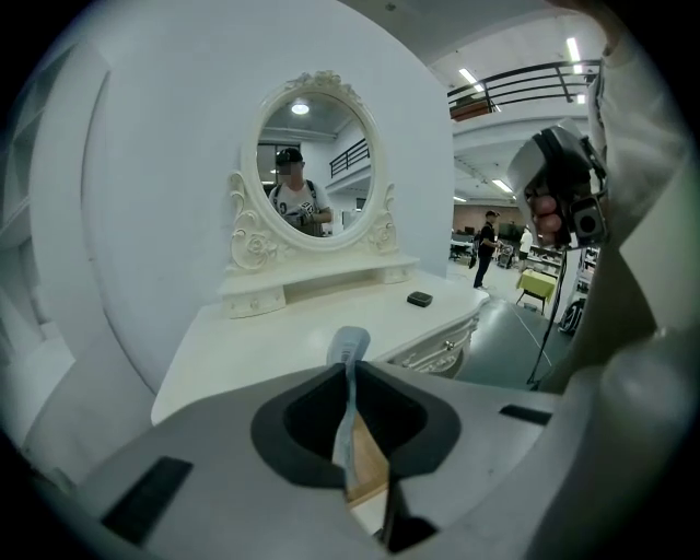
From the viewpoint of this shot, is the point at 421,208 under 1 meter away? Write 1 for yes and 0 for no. 1
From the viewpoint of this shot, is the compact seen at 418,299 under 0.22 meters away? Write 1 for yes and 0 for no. 0
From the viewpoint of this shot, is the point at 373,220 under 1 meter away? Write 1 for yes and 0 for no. 1
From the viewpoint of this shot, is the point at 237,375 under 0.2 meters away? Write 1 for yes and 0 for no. 0
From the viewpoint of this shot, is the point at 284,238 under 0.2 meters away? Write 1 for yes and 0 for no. 0
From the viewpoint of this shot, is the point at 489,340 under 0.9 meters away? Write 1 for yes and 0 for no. 0
